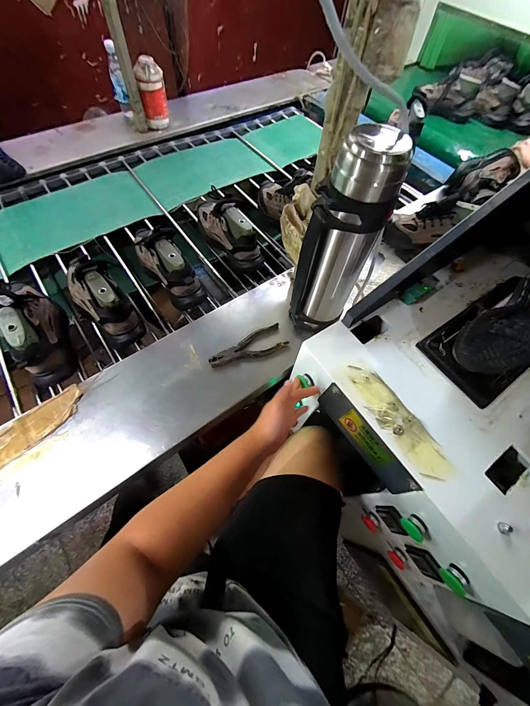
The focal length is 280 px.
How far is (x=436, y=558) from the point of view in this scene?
0.474 m

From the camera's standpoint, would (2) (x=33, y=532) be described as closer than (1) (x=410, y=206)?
Yes

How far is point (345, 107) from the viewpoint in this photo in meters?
0.428

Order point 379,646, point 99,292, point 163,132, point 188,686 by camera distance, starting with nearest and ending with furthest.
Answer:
point 188,686 → point 99,292 → point 379,646 → point 163,132

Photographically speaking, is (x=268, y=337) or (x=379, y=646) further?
(x=379, y=646)

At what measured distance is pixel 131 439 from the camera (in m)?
0.565

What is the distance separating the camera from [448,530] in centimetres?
45.0

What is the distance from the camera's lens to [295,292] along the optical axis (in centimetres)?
62.8

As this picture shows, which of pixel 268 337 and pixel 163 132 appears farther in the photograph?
pixel 163 132

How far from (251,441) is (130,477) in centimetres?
28.0

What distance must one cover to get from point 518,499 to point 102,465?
0.704 m

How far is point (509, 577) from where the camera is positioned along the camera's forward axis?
37.5 cm

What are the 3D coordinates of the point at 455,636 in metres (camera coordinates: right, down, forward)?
(0.450, 0.668, 0.661)

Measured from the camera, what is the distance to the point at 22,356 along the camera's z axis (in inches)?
21.83

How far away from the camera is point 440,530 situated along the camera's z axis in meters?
0.456

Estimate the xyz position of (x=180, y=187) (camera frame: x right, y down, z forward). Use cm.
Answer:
(-31.6, -61.9, 104.8)

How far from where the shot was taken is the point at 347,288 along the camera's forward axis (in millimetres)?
598

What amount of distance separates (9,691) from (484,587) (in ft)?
1.875

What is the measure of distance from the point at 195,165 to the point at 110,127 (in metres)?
0.420

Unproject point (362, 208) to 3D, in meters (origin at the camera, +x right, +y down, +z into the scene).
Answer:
(0.151, -0.223, 0.433)

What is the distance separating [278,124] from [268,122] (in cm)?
5.2

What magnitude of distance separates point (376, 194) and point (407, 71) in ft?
6.913

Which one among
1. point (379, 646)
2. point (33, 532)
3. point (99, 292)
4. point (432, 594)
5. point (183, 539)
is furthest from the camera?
point (379, 646)
